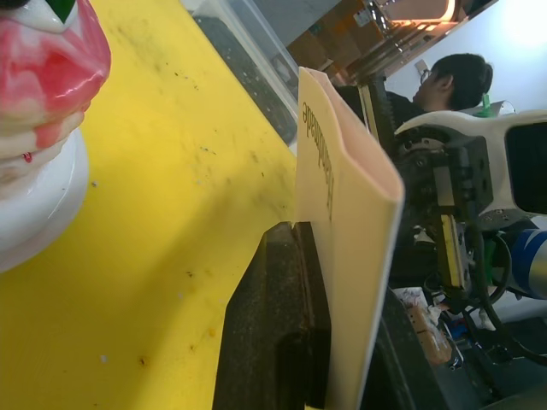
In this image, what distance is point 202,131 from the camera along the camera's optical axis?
28.0 centimetres

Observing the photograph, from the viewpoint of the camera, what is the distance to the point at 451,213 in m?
0.157

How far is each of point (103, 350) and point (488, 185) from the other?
18.5cm

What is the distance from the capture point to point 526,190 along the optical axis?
0.150 m

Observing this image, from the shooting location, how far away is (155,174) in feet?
0.691

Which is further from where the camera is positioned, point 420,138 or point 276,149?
point 276,149

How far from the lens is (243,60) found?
0.472 meters

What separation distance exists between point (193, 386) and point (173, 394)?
1.2 cm

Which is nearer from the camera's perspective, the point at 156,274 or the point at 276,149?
the point at 156,274

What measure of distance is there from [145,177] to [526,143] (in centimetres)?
19.7

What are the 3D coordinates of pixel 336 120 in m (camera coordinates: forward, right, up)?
(0.065, 0.012, 0.016)

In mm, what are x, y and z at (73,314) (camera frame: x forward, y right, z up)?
(131, -78, -43)

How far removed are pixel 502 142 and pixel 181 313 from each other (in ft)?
0.578

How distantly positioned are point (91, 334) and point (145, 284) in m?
0.036

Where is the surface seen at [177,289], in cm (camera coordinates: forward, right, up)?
(17.8, -5.1, -4.5)

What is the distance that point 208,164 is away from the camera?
0.866 ft

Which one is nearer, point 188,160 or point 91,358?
point 91,358

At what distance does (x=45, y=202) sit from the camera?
0.426 feet

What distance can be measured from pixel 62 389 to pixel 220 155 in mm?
201

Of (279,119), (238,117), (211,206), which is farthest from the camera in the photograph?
(279,119)

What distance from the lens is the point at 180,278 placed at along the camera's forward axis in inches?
7.23

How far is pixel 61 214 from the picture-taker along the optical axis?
133 mm

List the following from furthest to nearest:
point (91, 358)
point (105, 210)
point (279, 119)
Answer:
point (279, 119) → point (105, 210) → point (91, 358)
